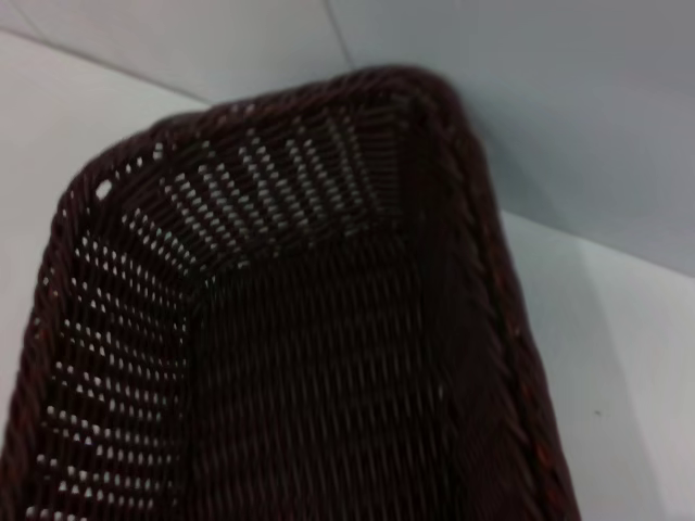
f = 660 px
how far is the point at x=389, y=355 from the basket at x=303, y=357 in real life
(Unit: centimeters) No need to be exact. 6 centimeters
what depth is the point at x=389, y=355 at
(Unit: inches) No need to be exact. 16 inches
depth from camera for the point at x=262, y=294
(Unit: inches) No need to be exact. 18 inches
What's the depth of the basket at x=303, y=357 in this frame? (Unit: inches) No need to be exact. 17 inches
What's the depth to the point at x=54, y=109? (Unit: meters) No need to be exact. 0.58 meters
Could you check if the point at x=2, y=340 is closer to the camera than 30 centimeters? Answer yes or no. No
